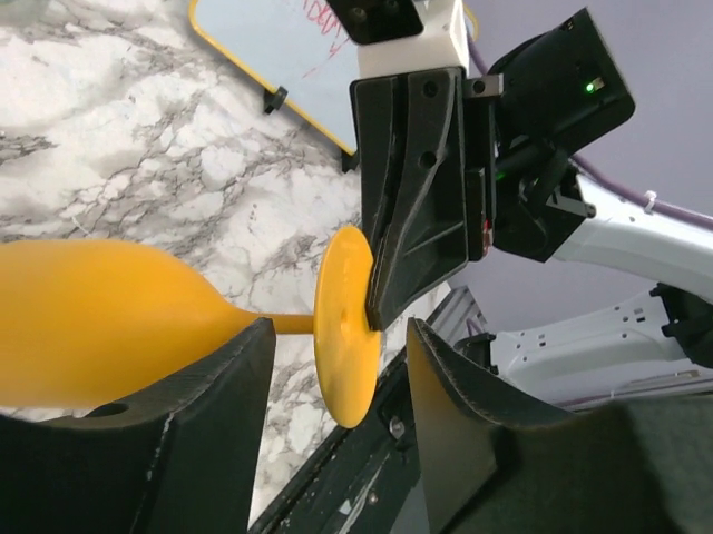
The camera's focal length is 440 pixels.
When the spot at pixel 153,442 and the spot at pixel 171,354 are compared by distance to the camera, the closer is the spot at pixel 153,442.
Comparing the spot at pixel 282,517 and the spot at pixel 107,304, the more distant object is the spot at pixel 282,517.
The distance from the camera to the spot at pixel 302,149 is 64 cm.
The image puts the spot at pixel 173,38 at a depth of 52 cm.
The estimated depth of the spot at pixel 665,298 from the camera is 44 cm.
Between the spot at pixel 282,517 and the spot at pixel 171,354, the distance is 33 cm.
